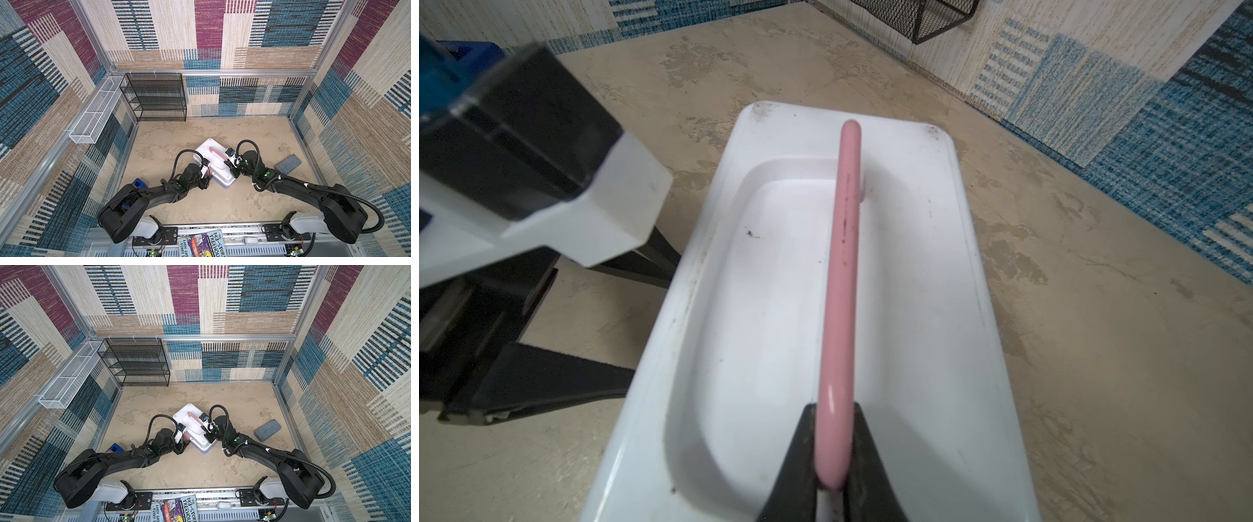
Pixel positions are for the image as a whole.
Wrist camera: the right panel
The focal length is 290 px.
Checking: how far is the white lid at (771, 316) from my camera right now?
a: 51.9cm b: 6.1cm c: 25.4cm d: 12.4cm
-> d: 12.4cm
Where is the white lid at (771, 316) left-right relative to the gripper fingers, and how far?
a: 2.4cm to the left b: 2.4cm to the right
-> a: 2.4cm to the left
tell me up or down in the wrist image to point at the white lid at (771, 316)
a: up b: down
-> a: up
